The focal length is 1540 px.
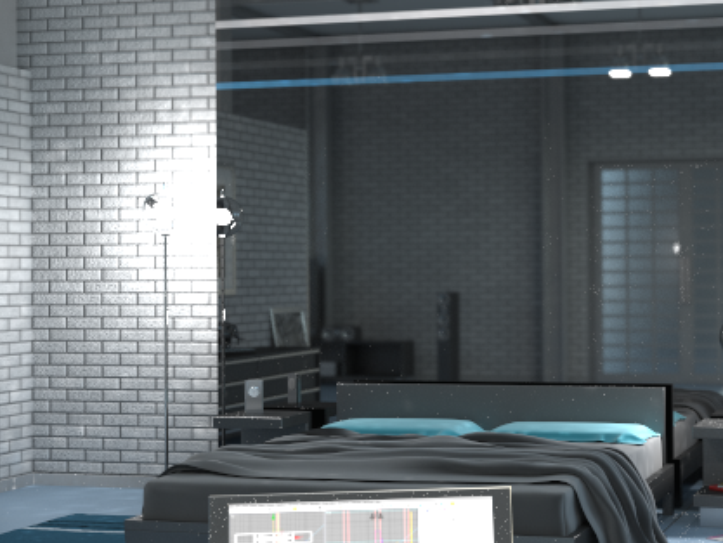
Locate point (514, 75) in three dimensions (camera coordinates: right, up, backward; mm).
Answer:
(830, 1067, -8329)

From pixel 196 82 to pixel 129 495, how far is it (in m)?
2.43

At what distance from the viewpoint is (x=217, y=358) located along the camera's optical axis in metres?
8.97

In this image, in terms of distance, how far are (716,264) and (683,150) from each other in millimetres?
630

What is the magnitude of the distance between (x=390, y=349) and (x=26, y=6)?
3148mm

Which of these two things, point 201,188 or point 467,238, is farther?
point 201,188

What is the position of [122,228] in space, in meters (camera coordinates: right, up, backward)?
(-1.41, 0.26, -9.36)

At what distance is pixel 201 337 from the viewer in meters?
9.17

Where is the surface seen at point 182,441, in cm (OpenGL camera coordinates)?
(-104, -100, -922)

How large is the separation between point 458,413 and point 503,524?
6.36 metres

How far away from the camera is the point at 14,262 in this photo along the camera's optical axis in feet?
30.9

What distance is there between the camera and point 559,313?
8.24 m

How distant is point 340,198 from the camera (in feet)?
28.5

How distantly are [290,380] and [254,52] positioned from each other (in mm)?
1878

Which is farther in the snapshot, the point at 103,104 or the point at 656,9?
the point at 103,104

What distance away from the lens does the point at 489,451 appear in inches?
261

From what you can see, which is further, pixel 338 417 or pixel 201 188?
pixel 201 188

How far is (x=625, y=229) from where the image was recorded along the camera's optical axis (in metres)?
8.10

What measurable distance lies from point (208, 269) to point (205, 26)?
56.0 inches

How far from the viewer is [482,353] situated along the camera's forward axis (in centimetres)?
840

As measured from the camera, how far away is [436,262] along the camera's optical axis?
8.49m
